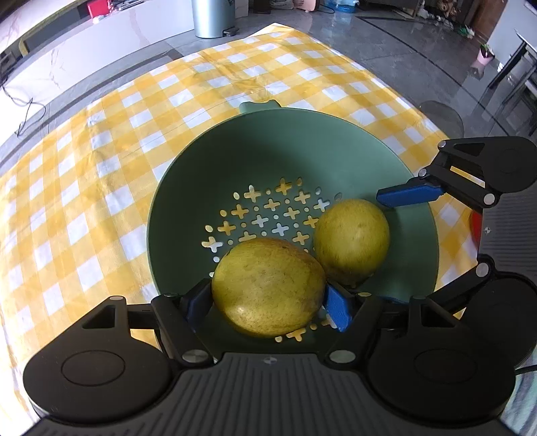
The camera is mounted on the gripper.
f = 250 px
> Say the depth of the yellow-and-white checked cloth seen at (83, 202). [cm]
It's 23.1 centimeters away.
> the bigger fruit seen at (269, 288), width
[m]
Just about 0.057 meters.
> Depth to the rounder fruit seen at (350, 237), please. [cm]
15.4 centimeters from the camera.
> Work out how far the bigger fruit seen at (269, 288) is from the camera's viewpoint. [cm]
Roughly 11.7 centimeters.
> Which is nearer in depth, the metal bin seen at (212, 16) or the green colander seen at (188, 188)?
The green colander is the nearer one.
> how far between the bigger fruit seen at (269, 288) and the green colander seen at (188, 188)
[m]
I'd say 0.109 meters.
